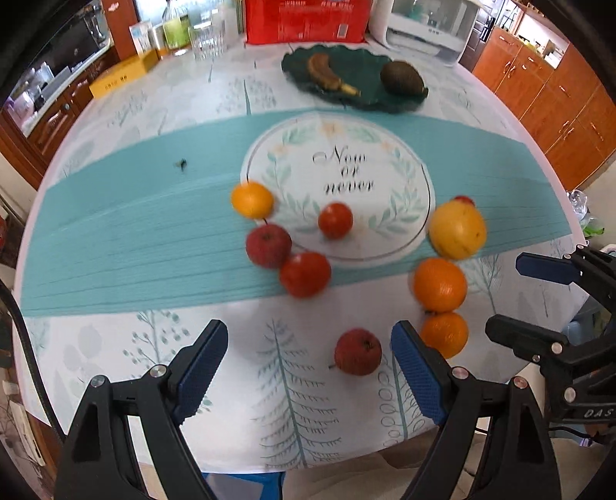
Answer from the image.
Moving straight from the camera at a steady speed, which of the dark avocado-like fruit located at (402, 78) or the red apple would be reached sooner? The red apple
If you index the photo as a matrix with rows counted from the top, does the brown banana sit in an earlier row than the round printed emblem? Yes
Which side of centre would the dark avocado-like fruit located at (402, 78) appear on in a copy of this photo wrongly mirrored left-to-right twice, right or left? Right
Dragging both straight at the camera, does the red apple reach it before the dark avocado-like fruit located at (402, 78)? Yes
